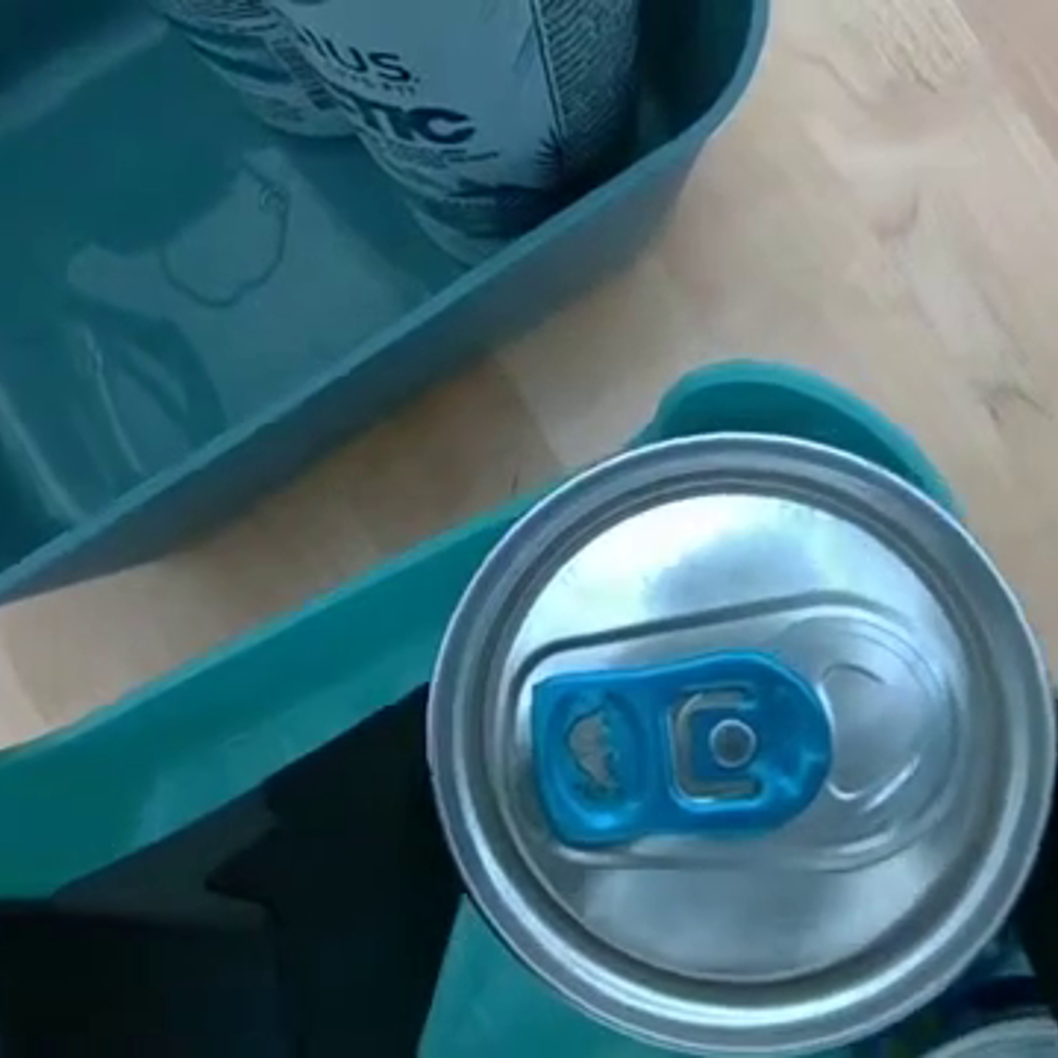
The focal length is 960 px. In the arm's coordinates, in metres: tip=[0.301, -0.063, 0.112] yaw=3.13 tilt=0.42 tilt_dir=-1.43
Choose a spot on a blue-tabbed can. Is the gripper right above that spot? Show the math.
Blue-tabbed can: at (736, 750)
Spot straight below the gripper: (727, 697)
Gap right in the image ~ 0.000 m
Gap up in the image ~ -0.001 m
Image right, in the arm's axes = (cos(yaw), sin(yaw)) = (cos(3.13), sin(3.13)) = (-1.000, 0.012)
Image up, in the arm's axes = (-sin(yaw), cos(yaw)) = (-0.012, -1.000)
Move = gap right * image right + gap up * image up = 0.000 * (-1.000, 0.012) + (-0.001) * (-0.012, -1.000) = (0.000, 0.001) m
Goal = tip + move = (0.301, -0.063) + (0.000, 0.001) = (0.301, -0.062) m
Length of the move = sqrt(0.000**2 + 0.001**2) = 0.001 m
Lined up (within 0.02 m)? 0.001 < 0.02, so yes
